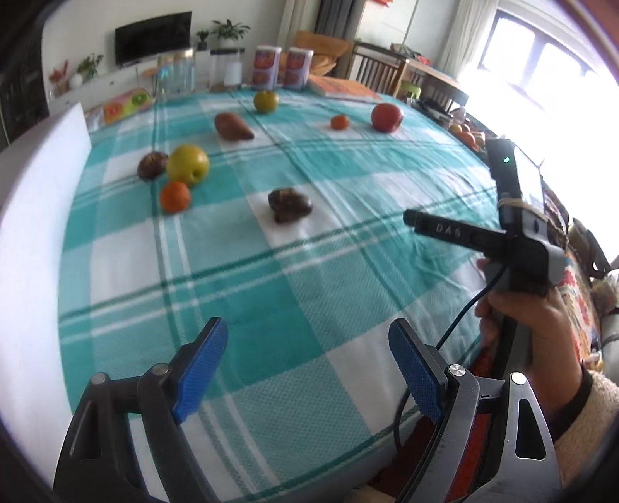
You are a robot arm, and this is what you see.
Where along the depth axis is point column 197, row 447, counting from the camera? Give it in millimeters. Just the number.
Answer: 105
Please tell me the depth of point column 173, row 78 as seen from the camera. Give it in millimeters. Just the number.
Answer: 351
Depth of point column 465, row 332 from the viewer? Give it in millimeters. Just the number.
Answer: 192
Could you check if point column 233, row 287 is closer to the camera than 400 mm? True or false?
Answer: True
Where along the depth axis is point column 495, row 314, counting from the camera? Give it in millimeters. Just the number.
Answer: 159
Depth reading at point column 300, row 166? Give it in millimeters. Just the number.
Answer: 292
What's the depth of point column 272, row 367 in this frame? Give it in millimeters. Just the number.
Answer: 150
